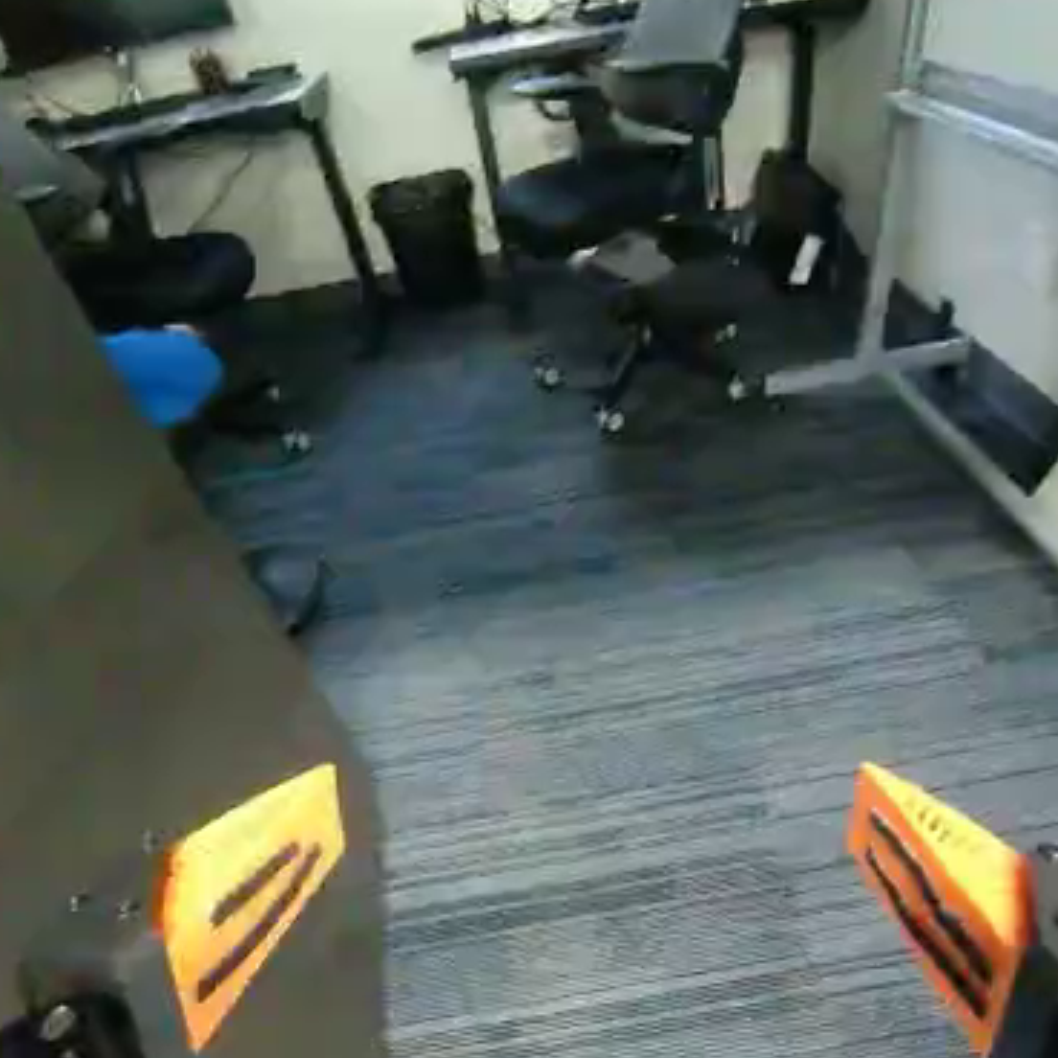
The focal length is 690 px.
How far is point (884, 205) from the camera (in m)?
1.533
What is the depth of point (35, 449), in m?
0.529
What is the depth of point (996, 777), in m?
1.060
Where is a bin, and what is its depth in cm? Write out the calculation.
Location: (424, 214)
Opposite edges: (390, 244), (475, 235)
Span in pixels = sqrt((475 - 390)^2 + (244 - 235)^2) = 85 px
Actual span: about 31.8 cm
Distance from the camera = focal length * actual span / span in pixels = 690 * 31.8 / 85 = 258.1 cm
